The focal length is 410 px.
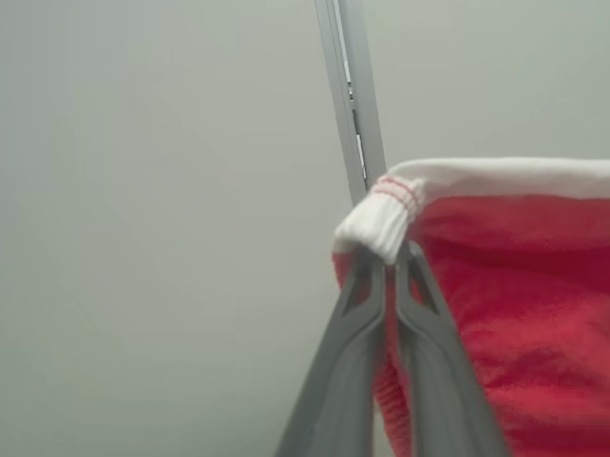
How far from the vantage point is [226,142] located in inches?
26.08

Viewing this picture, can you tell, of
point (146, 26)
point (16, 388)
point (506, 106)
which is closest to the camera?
point (146, 26)

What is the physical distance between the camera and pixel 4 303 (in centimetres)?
64.2

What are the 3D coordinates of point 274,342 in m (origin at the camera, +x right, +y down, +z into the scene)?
(-0.049, 0.197, 0.742)

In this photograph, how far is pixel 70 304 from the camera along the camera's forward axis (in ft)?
2.168

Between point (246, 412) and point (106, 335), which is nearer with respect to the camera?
point (106, 335)

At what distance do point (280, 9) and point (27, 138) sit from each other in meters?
0.384

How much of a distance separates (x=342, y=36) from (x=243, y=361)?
56.5 centimetres

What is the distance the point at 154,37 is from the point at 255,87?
0.474 ft

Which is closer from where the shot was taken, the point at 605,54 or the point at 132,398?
the point at 132,398

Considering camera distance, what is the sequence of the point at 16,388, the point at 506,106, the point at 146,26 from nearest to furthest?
the point at 146,26 < the point at 16,388 < the point at 506,106

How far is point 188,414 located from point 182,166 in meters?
0.405

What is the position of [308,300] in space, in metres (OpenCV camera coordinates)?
(0.008, 0.127, 0.742)

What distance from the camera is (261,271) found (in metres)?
0.714

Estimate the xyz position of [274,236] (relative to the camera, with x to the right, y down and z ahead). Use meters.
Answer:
(-0.047, 0.012, 0.708)

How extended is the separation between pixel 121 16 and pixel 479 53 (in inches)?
22.69

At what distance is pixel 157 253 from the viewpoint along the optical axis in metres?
0.674

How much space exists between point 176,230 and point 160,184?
7.0 cm

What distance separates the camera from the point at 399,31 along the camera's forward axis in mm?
680

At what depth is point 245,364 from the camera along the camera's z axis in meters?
0.737

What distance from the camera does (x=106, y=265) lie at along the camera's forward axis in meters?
0.662

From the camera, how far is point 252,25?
0.634 metres
